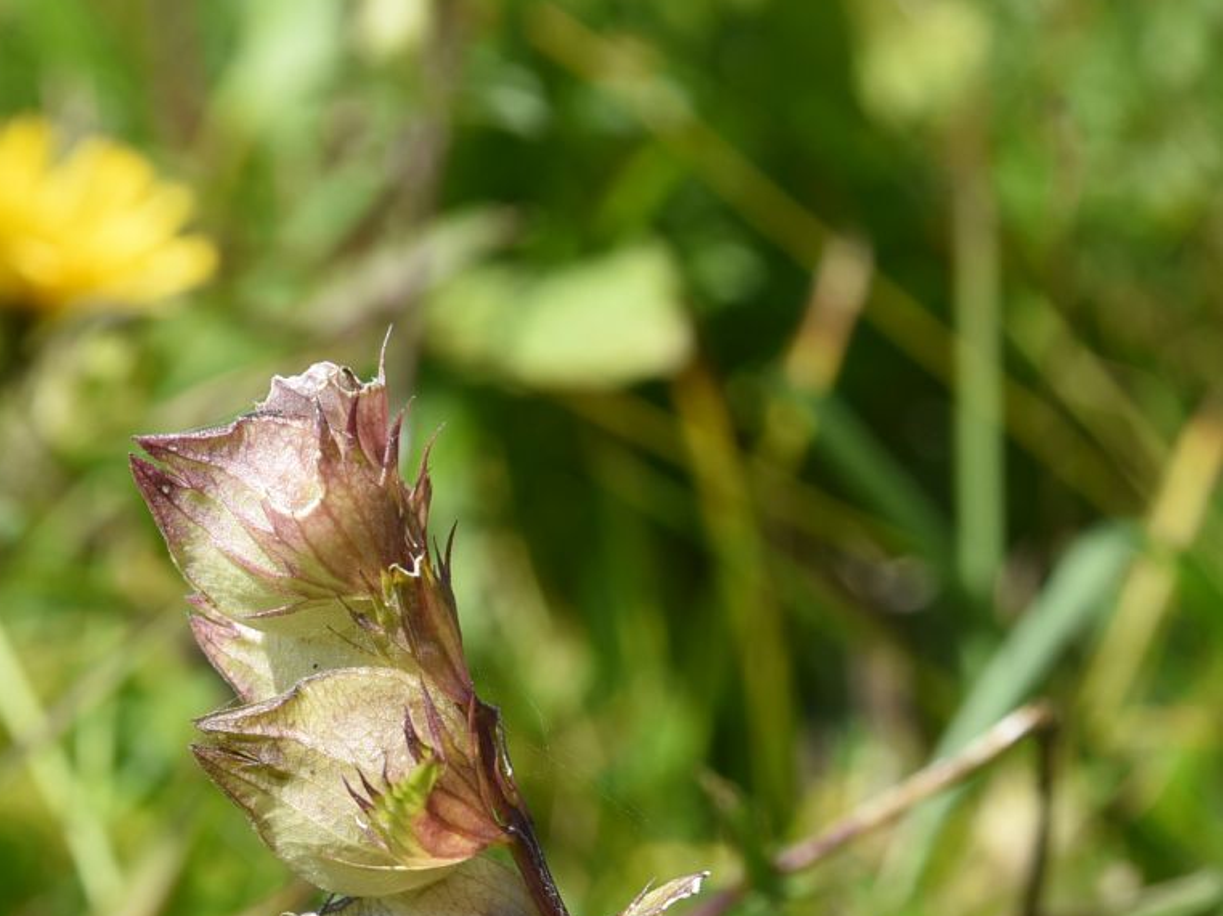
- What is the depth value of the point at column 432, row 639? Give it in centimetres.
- 15.9 centimetres
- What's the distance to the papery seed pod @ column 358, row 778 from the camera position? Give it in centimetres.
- 15.8 centimetres
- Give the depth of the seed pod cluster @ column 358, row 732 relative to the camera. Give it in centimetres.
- 15.9 centimetres
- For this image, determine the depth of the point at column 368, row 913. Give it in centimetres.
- 16.3 centimetres
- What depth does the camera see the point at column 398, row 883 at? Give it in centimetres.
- 16.1 centimetres
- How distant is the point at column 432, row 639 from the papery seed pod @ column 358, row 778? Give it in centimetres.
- 0.8 centimetres
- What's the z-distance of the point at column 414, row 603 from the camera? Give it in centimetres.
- 15.8 centimetres
